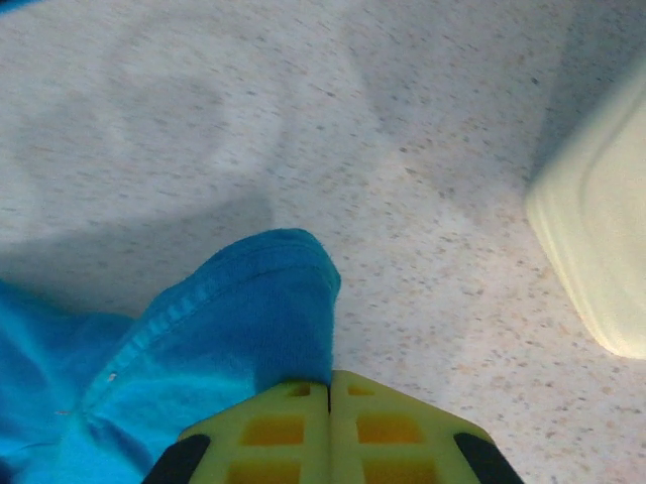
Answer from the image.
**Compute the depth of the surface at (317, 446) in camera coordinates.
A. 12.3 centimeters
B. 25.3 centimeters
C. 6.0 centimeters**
C

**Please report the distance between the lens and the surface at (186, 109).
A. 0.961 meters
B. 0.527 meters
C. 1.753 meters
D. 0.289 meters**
D

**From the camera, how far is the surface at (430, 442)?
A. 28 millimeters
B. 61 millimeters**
B

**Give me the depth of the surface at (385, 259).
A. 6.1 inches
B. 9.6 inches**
B

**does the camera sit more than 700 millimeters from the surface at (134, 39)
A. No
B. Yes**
A

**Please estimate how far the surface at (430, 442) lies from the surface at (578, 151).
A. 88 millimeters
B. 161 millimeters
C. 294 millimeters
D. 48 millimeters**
B

